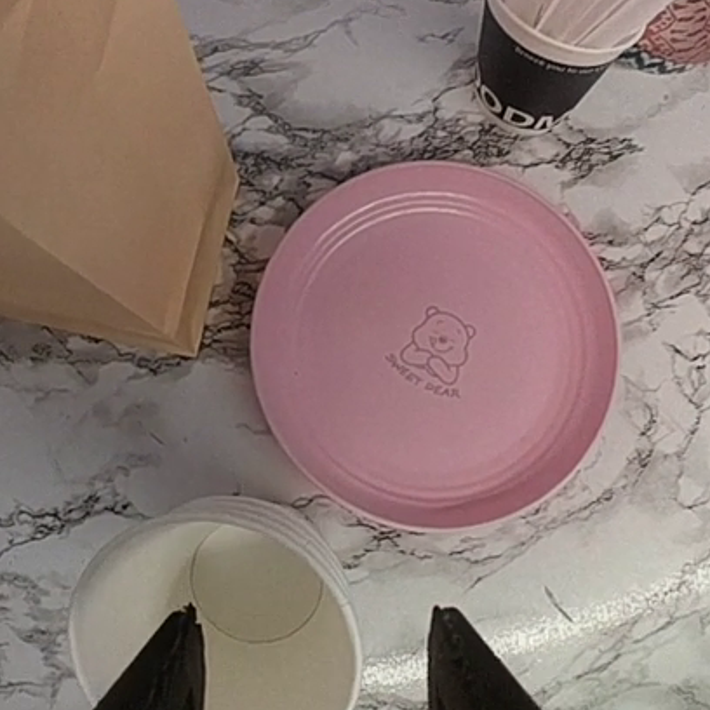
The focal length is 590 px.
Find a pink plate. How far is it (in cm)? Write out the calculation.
Location: (435, 343)
Endpoints: (435, 162), (435, 528)
Size in pixels = 528 - 162 = 366 px
Physical size: about 19.6 cm
Depth = focal length * physical size / size in pixels = 590 * 19.6 / 366 = 31.6 cm
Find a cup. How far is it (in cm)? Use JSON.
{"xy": [533, 77], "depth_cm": 27.3}
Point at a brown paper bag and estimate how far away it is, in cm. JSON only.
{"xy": [11, 155], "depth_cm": 12.4}
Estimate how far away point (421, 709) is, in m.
0.284
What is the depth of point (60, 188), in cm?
15.0
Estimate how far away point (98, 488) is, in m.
0.319
